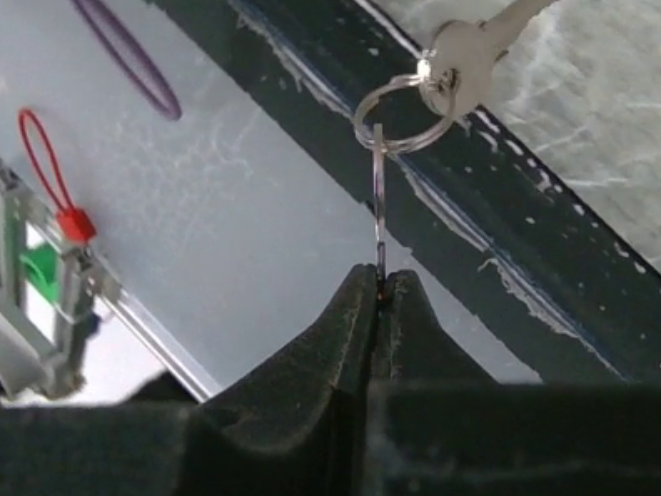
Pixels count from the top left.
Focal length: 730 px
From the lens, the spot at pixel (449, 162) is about 14.8 in away.
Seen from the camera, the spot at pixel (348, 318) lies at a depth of 4.4 in.
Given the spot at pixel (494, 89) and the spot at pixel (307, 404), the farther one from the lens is the spot at pixel (494, 89).
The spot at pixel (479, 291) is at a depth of 16.2 in.
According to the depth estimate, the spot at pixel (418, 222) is 16.3 in from the camera.
